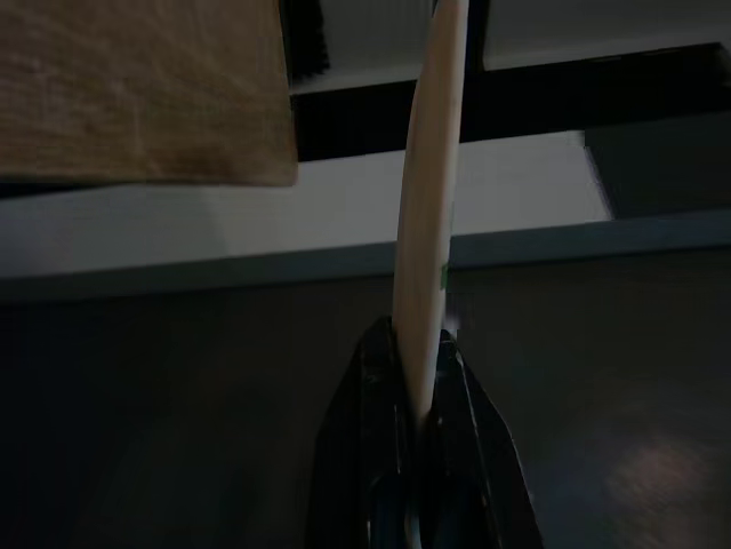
Question: which of pixel [312, 88] and pixel [411, 388] does the camera see from farther away
Answer: pixel [312, 88]

Question: dist the plate at pixel [431, 229] to pixel [559, 44]?
Answer: ~91.0 cm

Question: What's the distance from my viewpoint to the plate at pixel [431, 229]?
Answer: ~7.3 cm

Question: What depth would a depth sensor at the camera report for pixel [559, 44]?
Answer: ~81.3 cm

Question: Which one is farther, camera-wise: pixel [434, 329] or pixel [611, 183]?
Answer: pixel [611, 183]

Question: dist pixel [611, 183] to pixel [312, 88]?
Answer: ~52.7 cm

Question: Is pixel [457, 44] more distant from the camera than 2.8 cm? Return a boolean.
Answer: true

